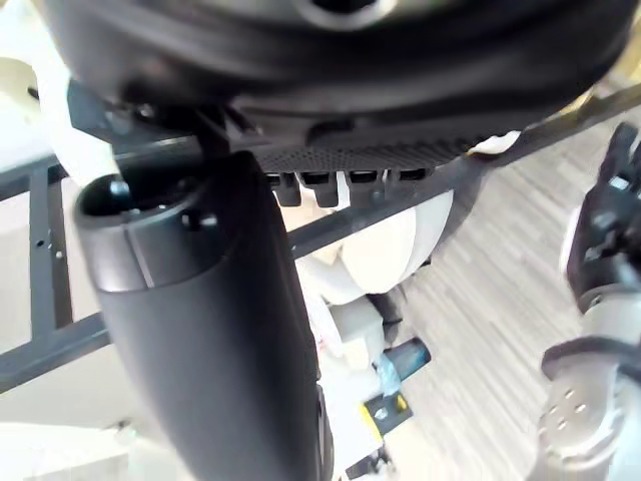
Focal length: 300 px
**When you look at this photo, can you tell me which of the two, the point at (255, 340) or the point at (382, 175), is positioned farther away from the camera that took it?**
The point at (382, 175), by depth.

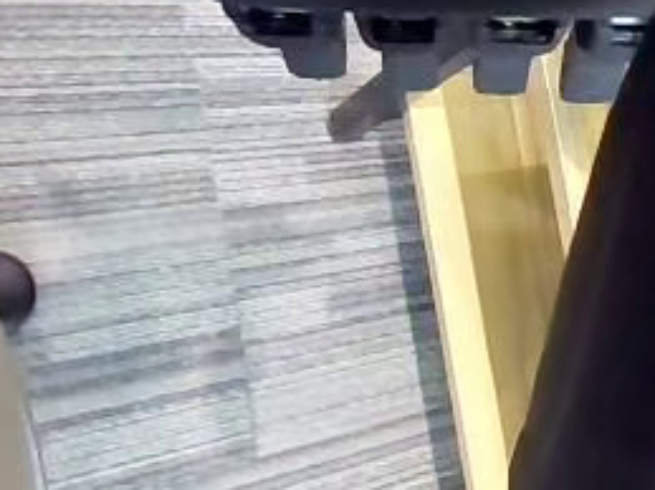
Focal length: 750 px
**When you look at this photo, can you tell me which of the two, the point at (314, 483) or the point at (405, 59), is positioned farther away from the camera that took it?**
The point at (314, 483), by depth.

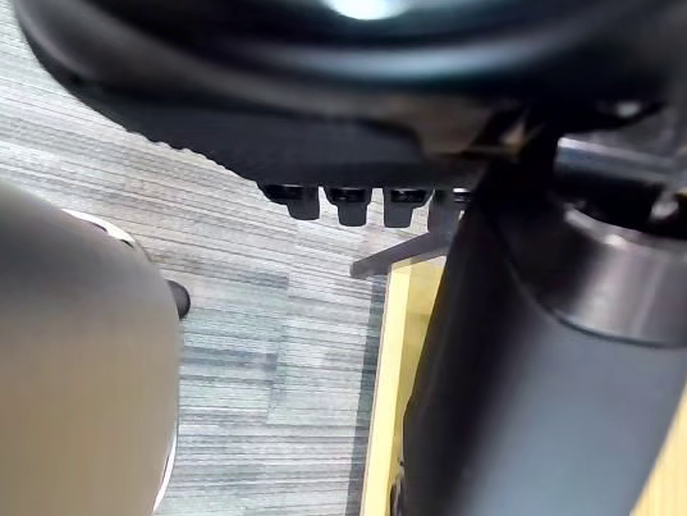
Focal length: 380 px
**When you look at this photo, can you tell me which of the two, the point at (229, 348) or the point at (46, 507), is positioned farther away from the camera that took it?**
The point at (229, 348), by depth.

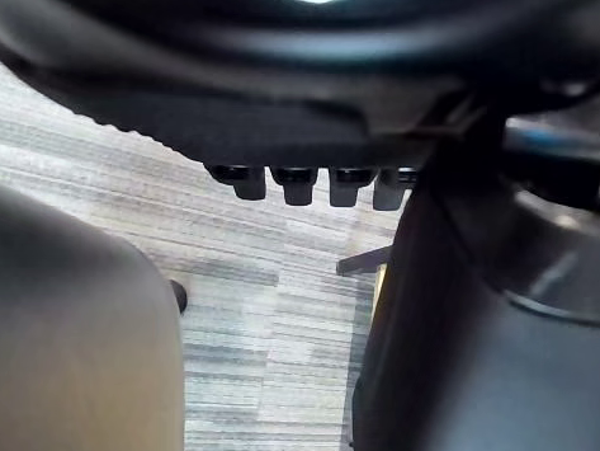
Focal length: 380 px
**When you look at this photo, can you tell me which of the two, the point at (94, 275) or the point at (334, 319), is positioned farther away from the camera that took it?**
The point at (334, 319), by depth.

